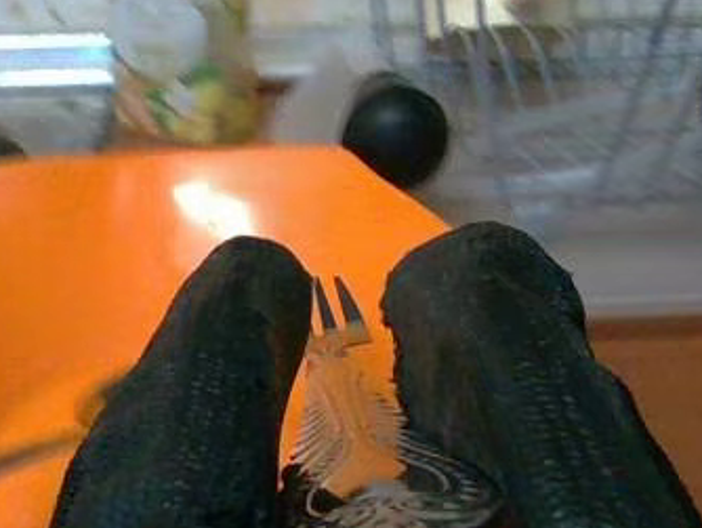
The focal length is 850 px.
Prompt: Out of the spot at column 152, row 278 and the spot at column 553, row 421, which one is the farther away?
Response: spot at column 152, row 278

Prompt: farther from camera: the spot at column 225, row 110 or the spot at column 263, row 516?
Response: spot at column 225, row 110

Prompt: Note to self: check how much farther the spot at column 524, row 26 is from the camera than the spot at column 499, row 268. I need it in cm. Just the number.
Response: 35.9

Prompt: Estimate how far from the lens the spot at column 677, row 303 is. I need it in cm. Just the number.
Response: 31.7

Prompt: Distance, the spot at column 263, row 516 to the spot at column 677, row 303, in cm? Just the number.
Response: 28.2

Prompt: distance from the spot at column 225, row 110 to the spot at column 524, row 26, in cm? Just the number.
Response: 16.4

